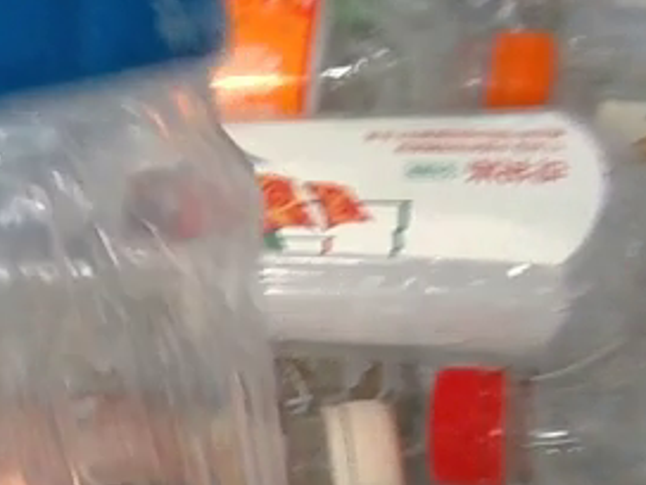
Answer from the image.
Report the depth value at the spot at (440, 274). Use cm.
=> approximately 23.2 cm
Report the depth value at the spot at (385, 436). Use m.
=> approximately 0.241 m
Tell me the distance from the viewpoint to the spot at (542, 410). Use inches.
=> approximately 9.2 in
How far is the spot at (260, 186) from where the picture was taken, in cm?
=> approximately 24.0 cm
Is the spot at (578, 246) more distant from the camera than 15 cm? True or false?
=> true
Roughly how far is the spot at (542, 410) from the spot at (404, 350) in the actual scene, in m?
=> approximately 0.038 m
